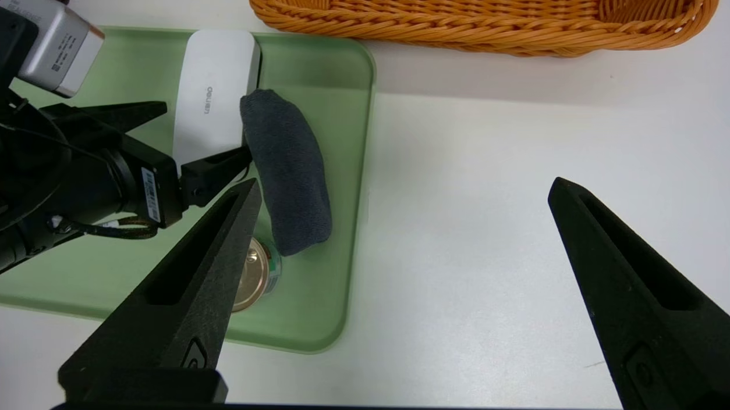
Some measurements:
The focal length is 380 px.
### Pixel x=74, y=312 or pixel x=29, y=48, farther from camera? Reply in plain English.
Pixel x=74, y=312, it's more distant.

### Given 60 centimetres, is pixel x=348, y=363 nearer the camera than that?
Yes.

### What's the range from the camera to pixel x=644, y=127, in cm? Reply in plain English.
The depth is 30.0 centimetres.

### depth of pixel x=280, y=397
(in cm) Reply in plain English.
It's 31.6 centimetres away.

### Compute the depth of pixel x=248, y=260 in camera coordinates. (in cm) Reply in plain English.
Close to 29.4 centimetres.

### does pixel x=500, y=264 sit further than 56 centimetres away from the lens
No.

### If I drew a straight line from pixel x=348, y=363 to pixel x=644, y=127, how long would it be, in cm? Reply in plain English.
30.9 centimetres or so.

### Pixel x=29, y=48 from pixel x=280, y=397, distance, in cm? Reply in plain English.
My estimate is 28.7 centimetres.

